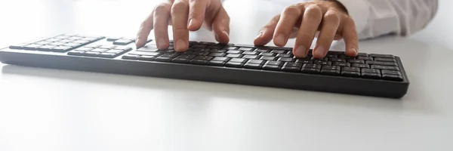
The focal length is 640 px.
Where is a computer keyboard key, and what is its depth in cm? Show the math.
Position in the image: (382, 63)
Edges: (366, 62), (397, 64)
Size in pixels = √((397 − 366)² + (64 − 62)²) = 31 px
Actual size ≈ 3.1 cm
Depth = focal length × actual size ÷ size in pixels = 640 × 3.1 ÷ 31 = 64.0 cm
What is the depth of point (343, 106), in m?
0.576
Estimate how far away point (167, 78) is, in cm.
64.8
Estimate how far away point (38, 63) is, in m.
0.686
